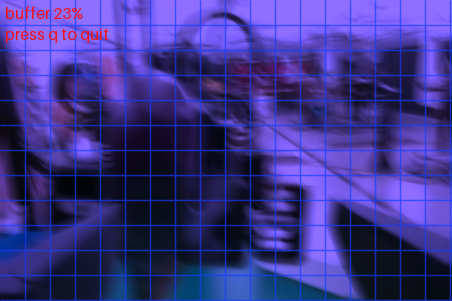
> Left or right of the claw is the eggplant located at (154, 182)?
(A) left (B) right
(A) left
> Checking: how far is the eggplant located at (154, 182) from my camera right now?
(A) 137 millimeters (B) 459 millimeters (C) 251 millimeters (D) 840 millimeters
(A) 137 millimeters
